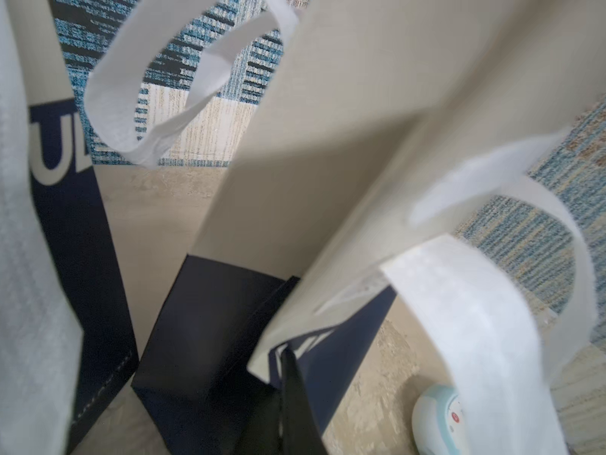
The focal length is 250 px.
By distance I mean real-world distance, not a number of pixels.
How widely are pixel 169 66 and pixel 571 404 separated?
67.9cm

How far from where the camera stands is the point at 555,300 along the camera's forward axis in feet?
1.219

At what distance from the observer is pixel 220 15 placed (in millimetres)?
340

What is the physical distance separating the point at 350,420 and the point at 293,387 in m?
0.220

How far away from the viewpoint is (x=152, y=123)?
375 millimetres

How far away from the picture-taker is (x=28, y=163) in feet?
0.196

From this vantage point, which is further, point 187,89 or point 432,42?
point 187,89

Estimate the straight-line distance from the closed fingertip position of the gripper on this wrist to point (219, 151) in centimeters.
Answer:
44.4

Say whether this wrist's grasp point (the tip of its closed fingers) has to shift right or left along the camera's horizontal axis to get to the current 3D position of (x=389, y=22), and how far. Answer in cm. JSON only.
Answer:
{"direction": "right", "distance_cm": 2.3}

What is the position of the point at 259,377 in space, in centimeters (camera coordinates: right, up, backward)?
(-1.4, -4.4, -8.0)

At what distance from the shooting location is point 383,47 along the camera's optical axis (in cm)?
4.8

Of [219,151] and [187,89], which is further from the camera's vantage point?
[219,151]

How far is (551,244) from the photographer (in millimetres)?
370

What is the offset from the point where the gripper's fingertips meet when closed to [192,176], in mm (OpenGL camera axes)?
(-176, 127, -310)

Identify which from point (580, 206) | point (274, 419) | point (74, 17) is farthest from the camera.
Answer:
point (580, 206)

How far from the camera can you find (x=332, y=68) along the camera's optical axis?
5.2 cm

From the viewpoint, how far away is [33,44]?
0.055 metres

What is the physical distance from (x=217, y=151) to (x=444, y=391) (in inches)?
18.31

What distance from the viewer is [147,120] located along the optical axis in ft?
1.211

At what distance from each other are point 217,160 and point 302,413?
0.473 metres

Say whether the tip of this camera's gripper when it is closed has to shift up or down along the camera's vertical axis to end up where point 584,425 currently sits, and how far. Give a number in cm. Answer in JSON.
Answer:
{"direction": "down", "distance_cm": 18.1}

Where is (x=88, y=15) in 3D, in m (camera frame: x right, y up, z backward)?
(-0.244, 0.227, -0.265)

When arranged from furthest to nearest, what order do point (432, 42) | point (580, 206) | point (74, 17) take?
point (580, 206), point (74, 17), point (432, 42)

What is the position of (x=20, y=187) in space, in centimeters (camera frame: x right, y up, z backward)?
(-7.2, 0.9, -5.9)

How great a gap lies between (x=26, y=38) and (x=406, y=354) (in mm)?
400

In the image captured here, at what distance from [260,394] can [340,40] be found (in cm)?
8.5

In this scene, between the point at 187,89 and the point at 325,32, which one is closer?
the point at 325,32
